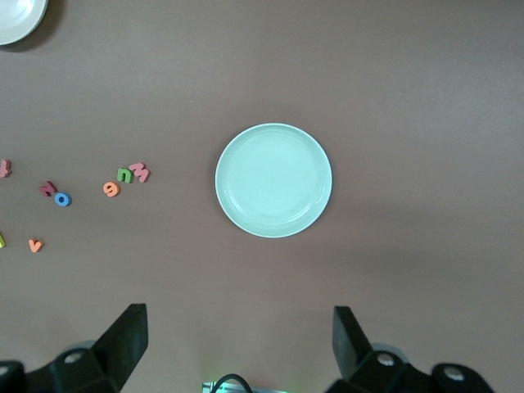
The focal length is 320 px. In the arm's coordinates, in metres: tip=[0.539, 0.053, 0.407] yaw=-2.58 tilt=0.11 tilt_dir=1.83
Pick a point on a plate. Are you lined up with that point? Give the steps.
Plate: at (273, 169)
Going straight down, the gripper lands at: (262, 181)
Error right in the picture: about 0.019 m
Error up in the picture: about 0.021 m
Picture right, in the arm's axes = (cos(yaw), sin(yaw)) = (cos(-2.58), sin(-2.58)) = (-0.846, -0.533)
Picture up, in the arm's axes = (-sin(yaw), cos(yaw)) = (0.533, -0.846)
Move = error right * picture right + error up * picture up = 0.019 * (-0.846, -0.533) + 0.021 * (0.533, -0.846) = (-0.005, -0.028) m
Goal = tip + move = (0.539, 0.053) + (-0.005, -0.028) = (0.534, 0.025) m
Length of the move = sqrt((-0.005)^2 + (-0.028)^2) = 0.028 m
Lined up (within 0.02 m)? 0.028 >= 0.02, so no
